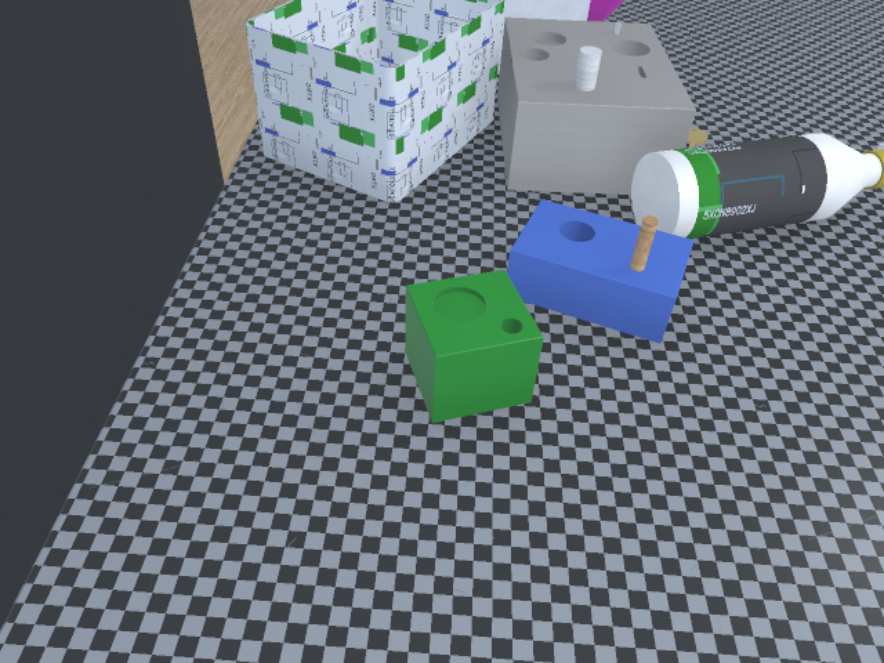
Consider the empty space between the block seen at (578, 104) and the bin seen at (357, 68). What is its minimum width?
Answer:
0.006 m.
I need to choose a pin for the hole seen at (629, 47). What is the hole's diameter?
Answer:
0.035 m.
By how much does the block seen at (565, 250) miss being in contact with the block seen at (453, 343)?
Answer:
0.038 m.
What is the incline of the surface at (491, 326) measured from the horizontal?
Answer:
0 deg.
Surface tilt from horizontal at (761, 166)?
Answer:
31 deg.
